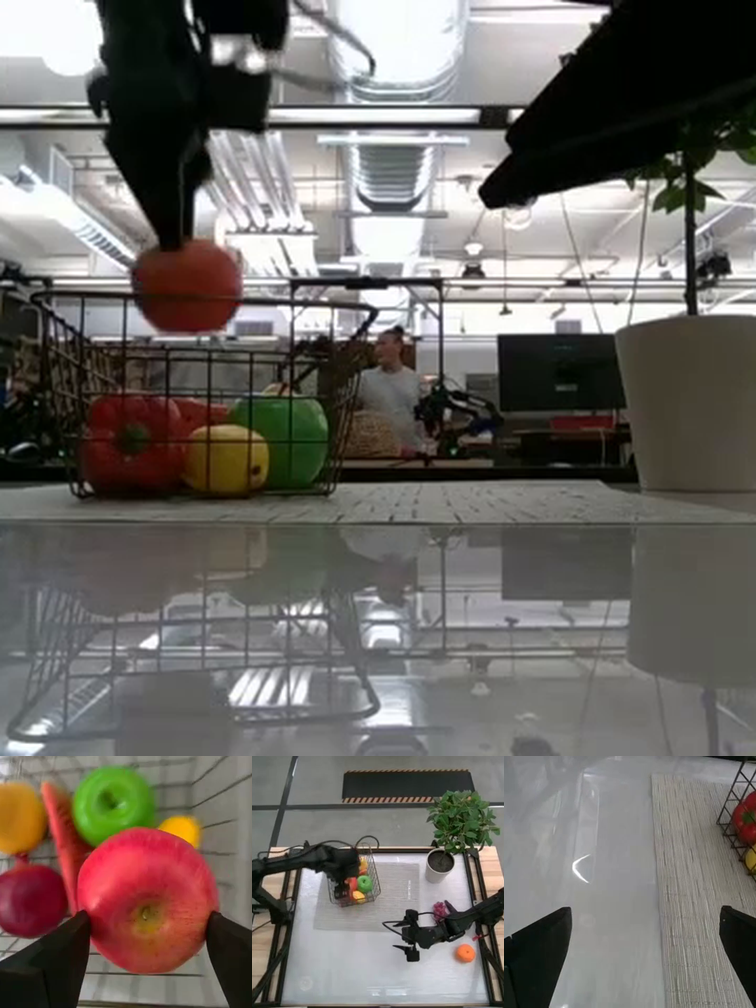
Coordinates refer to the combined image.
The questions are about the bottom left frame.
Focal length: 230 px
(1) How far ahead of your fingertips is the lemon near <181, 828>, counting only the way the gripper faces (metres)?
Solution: About 0.12 m.
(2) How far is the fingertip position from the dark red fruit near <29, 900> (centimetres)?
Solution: I estimate 15 cm.
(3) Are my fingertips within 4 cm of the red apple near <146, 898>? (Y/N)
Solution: Y.
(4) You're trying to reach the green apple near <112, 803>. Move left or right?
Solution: Left, I think.
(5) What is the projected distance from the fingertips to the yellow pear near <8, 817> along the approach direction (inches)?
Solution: Roughly 5 in ahead of the tips.
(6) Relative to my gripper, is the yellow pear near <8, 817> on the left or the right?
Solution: left
